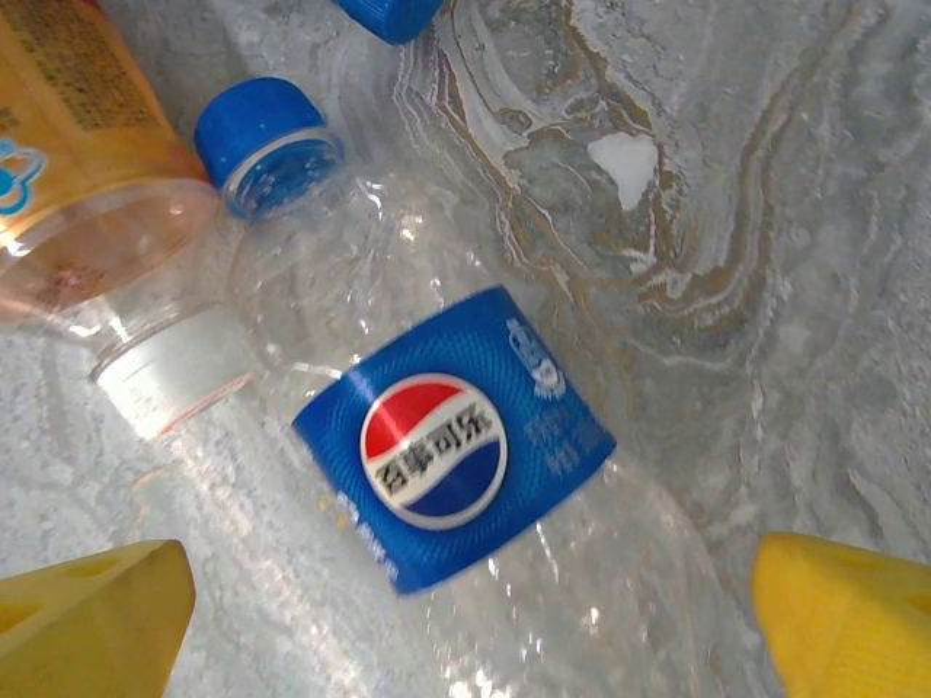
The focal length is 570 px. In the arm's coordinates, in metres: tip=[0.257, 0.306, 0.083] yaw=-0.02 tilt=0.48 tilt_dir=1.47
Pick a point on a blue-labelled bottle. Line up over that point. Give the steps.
Blue-labelled bottle: at (453, 436)
Going straight down, the gripper lands at: (472, 552)
Gap right in the picture ≈ -0.003 m
Gap up in the picture ≈ 0.021 m
Picture right, in the arm's axes = (cos(yaw), sin(yaw)) = (cos(-0.02), sin(-0.02)) = (1.000, -0.020)
Picture up, in the arm's axes = (-sin(yaw), cos(yaw)) = (0.020, 1.000)
Move = gap right × picture right + gap up × picture up = -0.003 × (1.000, -0.020) + 0.021 × (0.020, 1.000) = (-0.003, 0.021) m
Goal = tip + move = (0.257, 0.306) + (-0.003, 0.021) = (0.254, 0.327) m
Length of the move = √((-0.003)² + 0.021²) = 0.021 m
Already lined up (within 0.02 m)? 0.021 ≥ 0.02, so no
